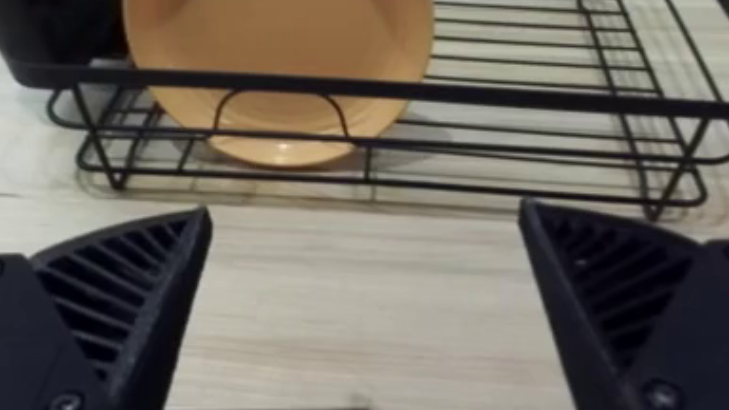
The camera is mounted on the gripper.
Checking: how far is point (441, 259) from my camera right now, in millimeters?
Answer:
389 millimeters
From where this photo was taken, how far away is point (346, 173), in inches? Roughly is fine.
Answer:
17 inches
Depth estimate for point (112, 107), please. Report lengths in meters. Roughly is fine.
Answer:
0.48 meters
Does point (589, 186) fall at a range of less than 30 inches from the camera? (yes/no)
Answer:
yes
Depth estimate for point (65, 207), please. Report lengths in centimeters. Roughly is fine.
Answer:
41 centimeters
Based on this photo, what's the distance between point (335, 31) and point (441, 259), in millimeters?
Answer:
148 millimeters
